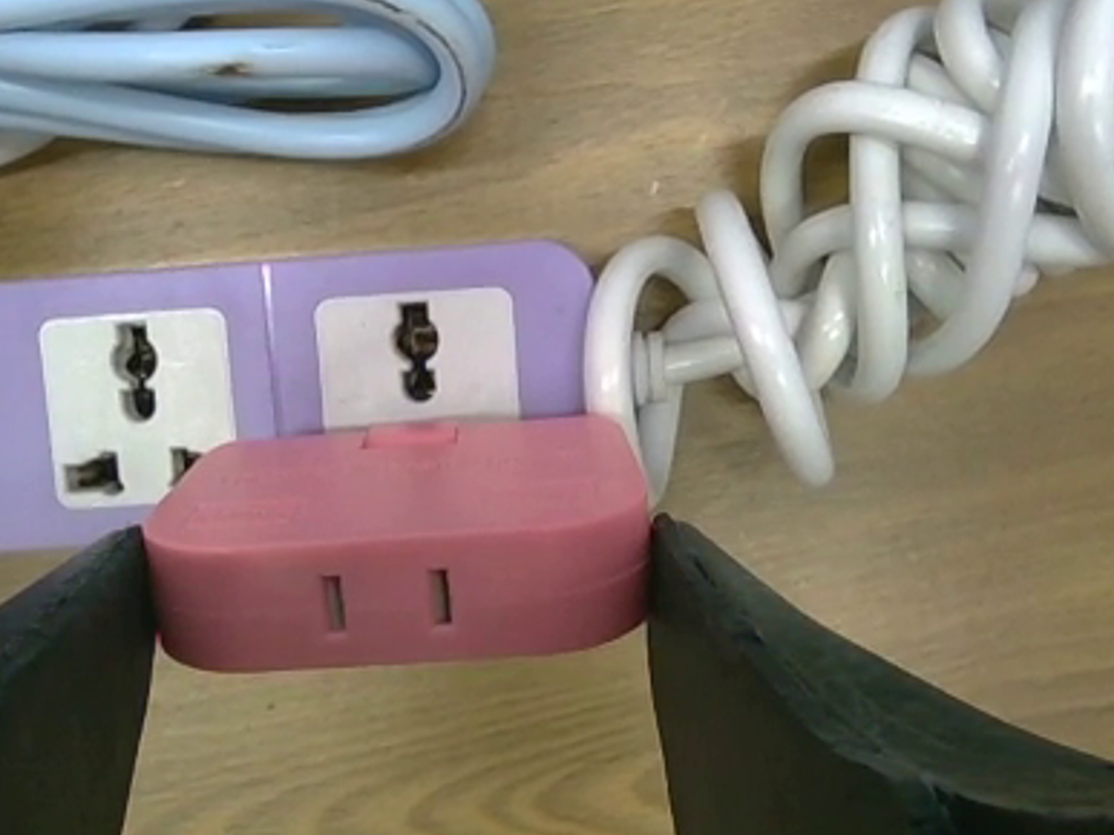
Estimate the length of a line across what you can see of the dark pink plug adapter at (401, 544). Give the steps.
True size ≈ 6.1 cm
Edge pixels: (152, 561), (649, 528)
Size in the image = sqrt((649 - 152)^2 + (561 - 528)^2) = 498 px
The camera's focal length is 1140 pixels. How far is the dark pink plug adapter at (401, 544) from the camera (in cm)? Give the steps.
Distance = focal length * true size / size in the image = 1140 * 6.1 / 498 = 14.0 cm
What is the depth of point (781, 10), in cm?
21.3
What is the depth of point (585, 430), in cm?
17.4
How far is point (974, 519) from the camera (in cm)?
22.1
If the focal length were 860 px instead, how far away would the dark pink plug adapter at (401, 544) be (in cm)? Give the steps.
Distance = focal length * true size / size in the image = 860 * 6.1 / 498 = 10.5 cm
